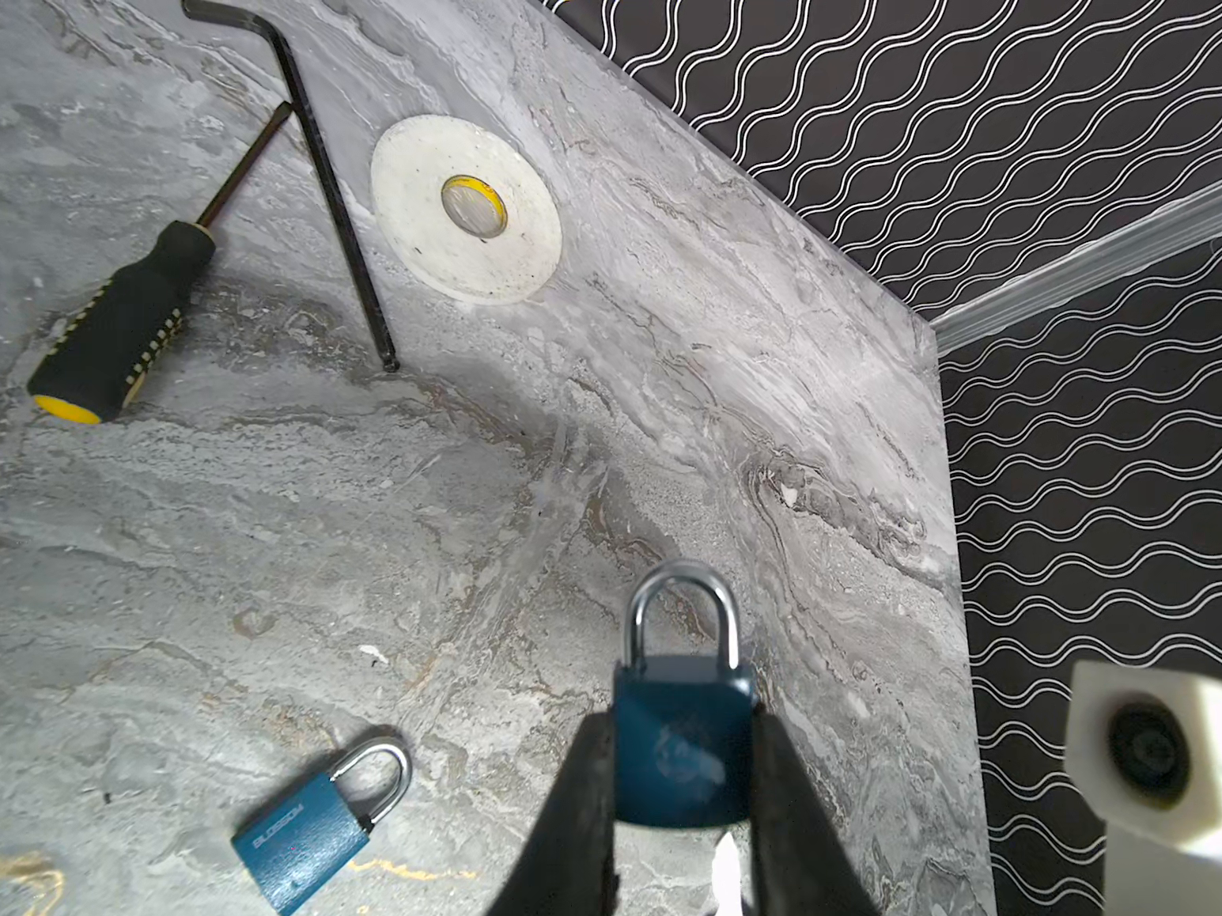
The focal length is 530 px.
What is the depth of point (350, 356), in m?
0.28
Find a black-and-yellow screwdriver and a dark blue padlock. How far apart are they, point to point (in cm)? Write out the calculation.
Black-and-yellow screwdriver: at (85, 384), depth ~ 20.2 cm
Dark blue padlock: at (686, 700), depth ~ 8.8 cm
Difference in the image plane ~ 23.7 cm
Depth difference = 20.2 - 8.8 = 11.4 cm
Straight-line distance = sqrt(difference in the image plane**2 + depth difference**2) = sqrt(23.7**2 + 11.4**2) = 26.3 cm
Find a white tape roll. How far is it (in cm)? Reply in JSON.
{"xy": [433, 149], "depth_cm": 33.5}
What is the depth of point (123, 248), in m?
0.24
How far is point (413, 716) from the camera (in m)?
0.26
